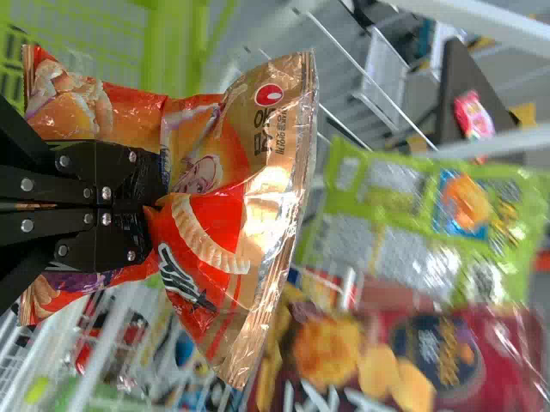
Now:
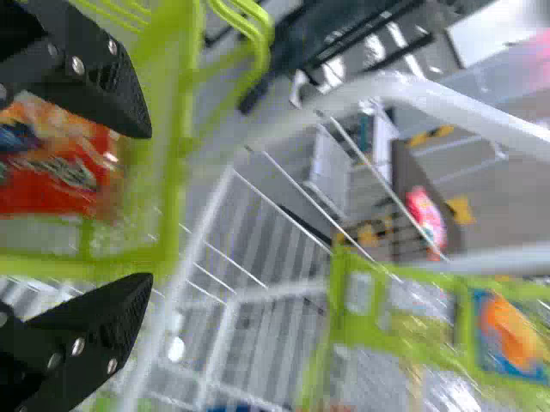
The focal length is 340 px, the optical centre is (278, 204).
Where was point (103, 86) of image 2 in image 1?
moved
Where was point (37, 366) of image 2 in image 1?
on the gripper
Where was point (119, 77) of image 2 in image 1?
moved
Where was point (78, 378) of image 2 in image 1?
on the gripper
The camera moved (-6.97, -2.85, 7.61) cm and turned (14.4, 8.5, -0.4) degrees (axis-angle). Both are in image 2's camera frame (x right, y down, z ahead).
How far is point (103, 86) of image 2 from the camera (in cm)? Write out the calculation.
Match in image 1: it moved, so can't triangulate
Depth ~ 13.2 cm
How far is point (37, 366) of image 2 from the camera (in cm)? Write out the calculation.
Match in image 1: it moves with the camera, so can't triangulate
Depth ~ 10.2 cm
